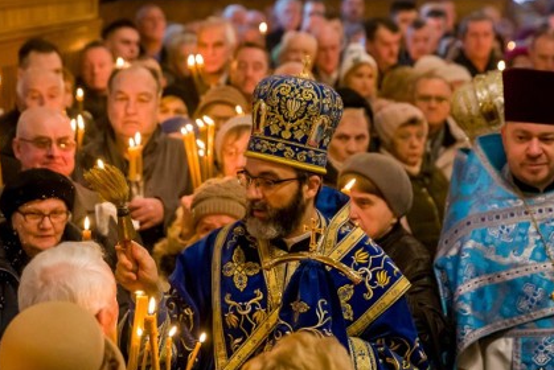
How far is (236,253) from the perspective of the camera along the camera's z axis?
4.50 meters

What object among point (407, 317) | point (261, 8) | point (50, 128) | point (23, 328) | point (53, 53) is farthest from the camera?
point (261, 8)

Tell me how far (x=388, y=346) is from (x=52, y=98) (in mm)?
4362

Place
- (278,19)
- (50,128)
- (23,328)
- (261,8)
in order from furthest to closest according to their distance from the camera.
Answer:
(261,8)
(278,19)
(50,128)
(23,328)

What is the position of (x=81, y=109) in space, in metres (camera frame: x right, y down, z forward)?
(-1.19, -0.46, 9.59)

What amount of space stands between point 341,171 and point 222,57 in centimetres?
553

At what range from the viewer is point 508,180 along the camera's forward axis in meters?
5.27

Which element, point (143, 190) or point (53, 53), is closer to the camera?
point (143, 190)

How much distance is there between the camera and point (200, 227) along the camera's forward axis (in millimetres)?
5773

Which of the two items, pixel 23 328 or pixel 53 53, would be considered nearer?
pixel 23 328

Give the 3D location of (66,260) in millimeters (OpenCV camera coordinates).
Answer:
(-566, 205, 4242)

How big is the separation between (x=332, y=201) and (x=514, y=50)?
8664 mm

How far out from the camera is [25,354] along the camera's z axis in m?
3.15

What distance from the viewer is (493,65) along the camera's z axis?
12.4m

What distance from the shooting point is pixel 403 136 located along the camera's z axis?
7.63 m

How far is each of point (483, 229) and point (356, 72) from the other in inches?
203

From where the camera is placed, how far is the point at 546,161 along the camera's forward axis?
16.9 ft

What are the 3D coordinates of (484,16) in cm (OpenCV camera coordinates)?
(165, -134, 1254)

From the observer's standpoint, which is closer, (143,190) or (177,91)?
(143,190)

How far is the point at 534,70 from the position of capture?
5231mm

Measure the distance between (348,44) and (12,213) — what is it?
362 inches

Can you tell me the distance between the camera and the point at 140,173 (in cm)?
688

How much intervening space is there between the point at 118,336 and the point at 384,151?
314 centimetres
